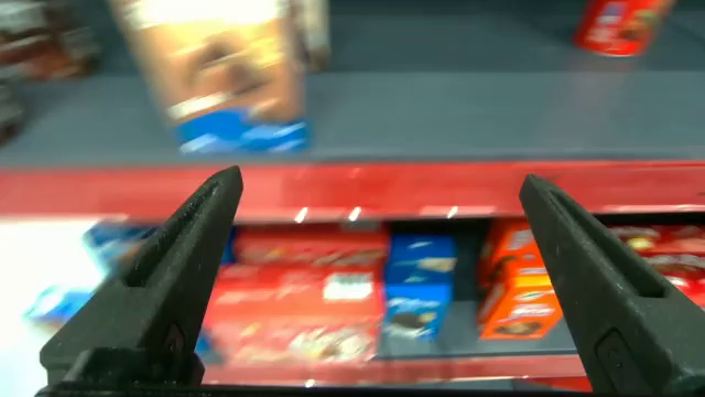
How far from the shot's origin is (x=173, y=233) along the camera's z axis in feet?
0.299

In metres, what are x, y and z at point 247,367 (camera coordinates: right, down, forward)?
(-0.151, 0.237, 0.518)

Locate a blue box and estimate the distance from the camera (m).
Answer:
(419, 289), 0.497 m

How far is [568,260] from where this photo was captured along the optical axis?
97 mm

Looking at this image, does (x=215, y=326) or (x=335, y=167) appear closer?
(x=335, y=167)

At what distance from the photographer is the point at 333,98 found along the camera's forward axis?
310 millimetres

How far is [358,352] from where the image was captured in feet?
1.648

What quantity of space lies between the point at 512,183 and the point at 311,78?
19.7 cm

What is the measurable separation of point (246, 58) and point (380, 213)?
13.7 centimetres

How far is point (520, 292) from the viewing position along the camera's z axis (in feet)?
1.566

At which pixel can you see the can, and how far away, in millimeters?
(617,28), 363 millimeters

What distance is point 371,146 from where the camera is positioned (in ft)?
0.871

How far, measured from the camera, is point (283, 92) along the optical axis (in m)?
0.226

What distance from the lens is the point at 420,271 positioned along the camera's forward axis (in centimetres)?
51.4

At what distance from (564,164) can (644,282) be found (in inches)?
8.10

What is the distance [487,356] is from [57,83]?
0.632m

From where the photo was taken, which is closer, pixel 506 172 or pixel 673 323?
pixel 673 323

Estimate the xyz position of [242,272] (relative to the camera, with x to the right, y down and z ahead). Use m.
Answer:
(-0.146, 0.093, 0.482)

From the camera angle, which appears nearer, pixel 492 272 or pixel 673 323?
pixel 673 323
